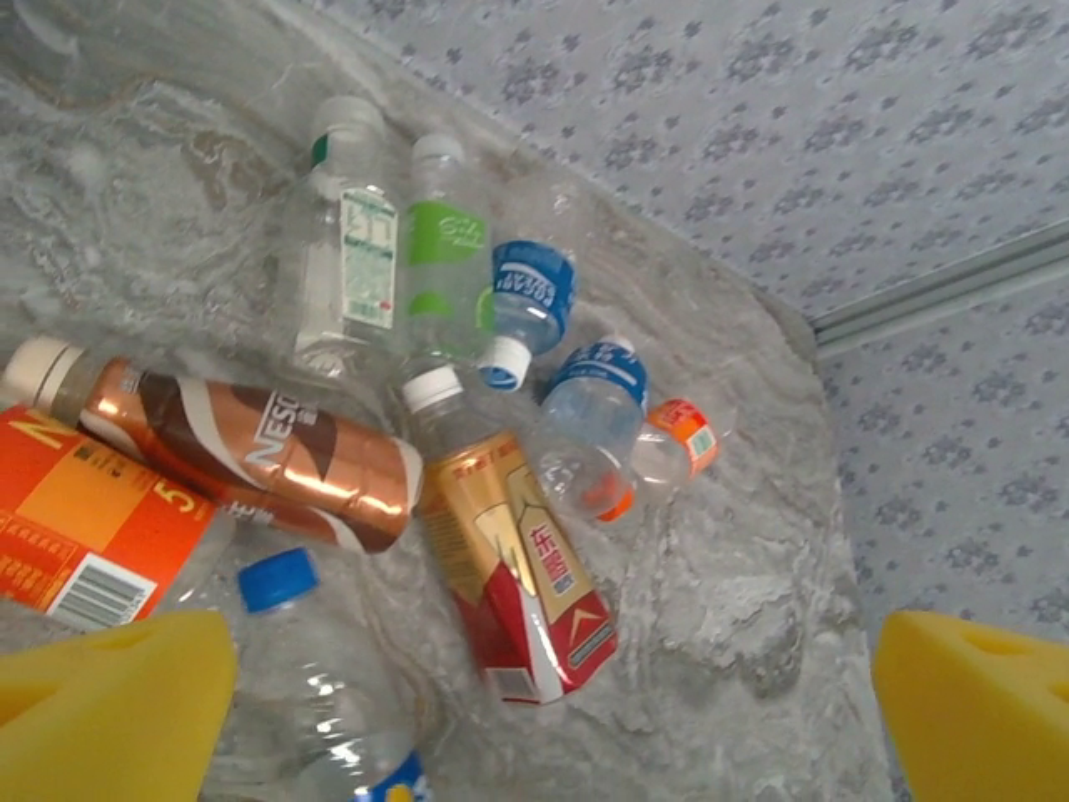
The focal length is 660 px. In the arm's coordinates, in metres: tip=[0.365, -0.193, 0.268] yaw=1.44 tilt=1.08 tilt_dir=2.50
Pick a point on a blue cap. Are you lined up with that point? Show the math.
Blue cap: pixel (279, 577)
Where the gripper would land if it went straight down: (135, 682)
Offset right in the picture ≈ 0.031 m
Offset up in the picture ≈ 0.038 m
Picture right, in the arm's axes = (cos(yaw), sin(yaw)) = (cos(1.44), sin(1.44)) = (0.130, 0.991)
Picture up, in the arm's axes = (-sin(yaw), cos(yaw)) = (-0.991, 0.130)
Move = offset right × picture right + offset up × picture up = 0.031 × (0.130, 0.991) + 0.038 × (-0.991, 0.130) = (-0.034, 0.036) m
Goal = tip + move = (0.365, -0.193) + (-0.034, 0.036) = (0.331, -0.157) m
Length of the move = √((-0.034)² + 0.036²) = 0.050 m
Lined up (within 0.02 m)? 0.050 ≥ 0.02, so no
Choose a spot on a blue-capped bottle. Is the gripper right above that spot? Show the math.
Blue-capped bottle: pixel (585, 438)
Where the gripper would land if it went straight down: (135, 682)
Offset right in the picture ≈ 0.183 m
Offset up in the picture ≈ 0.133 m
Picture right, in the arm's axes = (cos(yaw), sin(yaw)) = (cos(1.44), sin(1.44)) = (0.130, 0.991)
Picture up, in the arm's axes = (-sin(yaw), cos(yaw)) = (-0.991, 0.130)
Move = offset right × picture right + offset up × picture up = 0.183 × (0.130, 0.991) + 0.133 × (-0.991, 0.130) = (-0.108, 0.199) m
Goal = tip + move = (0.365, -0.193) + (-0.108, 0.199) = (0.257, 0.006) m
Length of the move = √((-0.108)² + 0.199²) = 0.226 m
Lined up (within 0.02 m)? 0.226 ≥ 0.02, so no
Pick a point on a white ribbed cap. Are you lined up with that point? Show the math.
White ribbed cap: pixel (431, 146)
Where the gripper would land if it went straight down: (135, 682)
Offset right in the picture ≈ 0.081 m
Offset up in the picture ≈ 0.308 m
Picture right, in the arm's axes = (cos(yaw), sin(yaw)) = (cos(1.44), sin(1.44)) = (0.130, 0.991)
Picture up, in the arm's axes = (-sin(yaw), cos(yaw)) = (-0.991, 0.130)
Move = offset right × picture right + offset up × picture up = 0.081 × (0.130, 0.991) + 0.308 × (-0.991, 0.130) = (-0.295, 0.120) m
Goal = tip + move = (0.365, -0.193) + (-0.295, 0.120) = (0.070, -0.073) m
Length of the move = √((-0.295)² + 0.120²) = 0.318 m
Lined up (within 0.02 m)? 0.318 ≥ 0.02, so no
